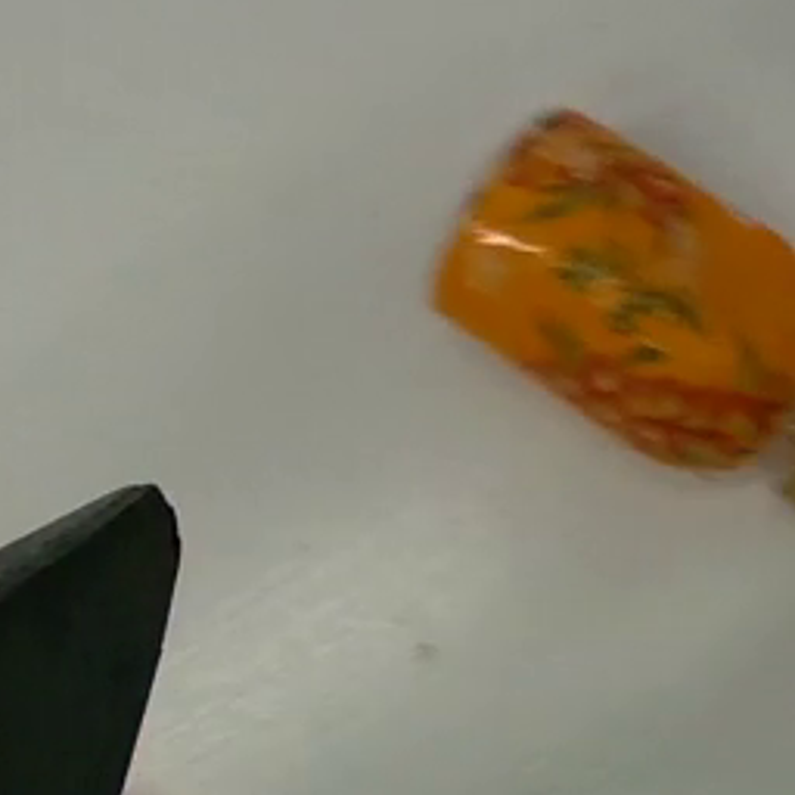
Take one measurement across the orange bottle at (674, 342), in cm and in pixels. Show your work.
Real span ≈ 5.9 cm
Opposite edges: (615, 433), (754, 224)
Span in pixels = √((754 - 615)² + (433 - 224)²) = 251 px
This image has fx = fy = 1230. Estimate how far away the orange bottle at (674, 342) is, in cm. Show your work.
Depth = focal length · real span / span in pixels = 1230 · 5.9 / 251 = 28.9 cm
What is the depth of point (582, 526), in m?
0.329
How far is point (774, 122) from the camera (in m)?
0.331
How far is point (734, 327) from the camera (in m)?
0.275
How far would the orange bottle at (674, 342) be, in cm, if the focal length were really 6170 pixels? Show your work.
Depth = focal length · real span / span in pixels = 6170 · 5.9 / 251 = 145.0 cm
